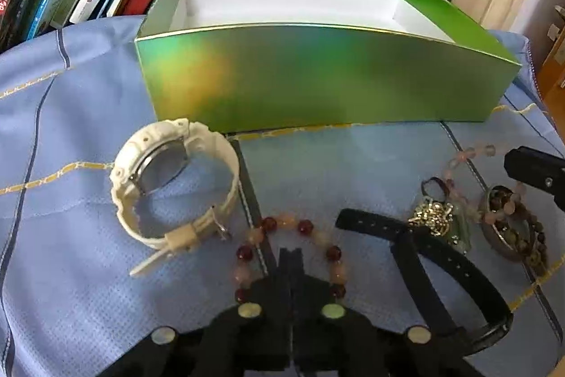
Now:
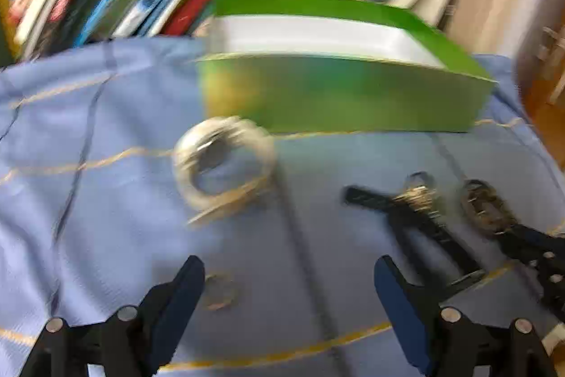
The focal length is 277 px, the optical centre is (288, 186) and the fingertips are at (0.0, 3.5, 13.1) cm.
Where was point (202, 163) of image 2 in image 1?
[143, 186]
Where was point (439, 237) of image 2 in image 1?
[458, 271]
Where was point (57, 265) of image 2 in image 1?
[4, 312]
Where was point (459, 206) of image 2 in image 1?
[479, 223]
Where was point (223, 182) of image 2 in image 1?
[180, 203]
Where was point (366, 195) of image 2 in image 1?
[366, 219]
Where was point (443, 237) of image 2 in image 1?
[463, 271]
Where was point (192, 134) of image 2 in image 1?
[131, 147]
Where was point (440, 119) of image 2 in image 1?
[454, 107]
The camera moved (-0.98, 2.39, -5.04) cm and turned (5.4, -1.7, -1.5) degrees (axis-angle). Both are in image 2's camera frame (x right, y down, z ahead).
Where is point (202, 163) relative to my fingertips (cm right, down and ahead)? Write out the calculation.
Match in image 1: (143, 186)
Lens distortion: too large to triangulate
Estimated depth ≈ 17.9 cm
Right of the camera ≈ -5.8 cm
Down from the camera ≈ -1.5 cm
From the fingertips = (right, down, depth) - fingertips = (-5.8, -1.5, 17.9) - (0.0, 3.5, 13.1) = (-5.8, -5.0, 4.8) cm
Between the fingers? no
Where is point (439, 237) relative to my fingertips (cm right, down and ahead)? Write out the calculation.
Match in image 1: (458, 271)
Lens distortion: too large to triangulate
Estimated depth ≈ 16.4 cm
Right of the camera ≈ 10.2 cm
Down from the camera ≈ 3.4 cm
From the fingertips = (right, down, depth) - fingertips = (10.2, 3.4, 16.4) - (0.0, 3.5, 13.1) = (10.2, -0.1, 3.3) cm
Between the fingers? no
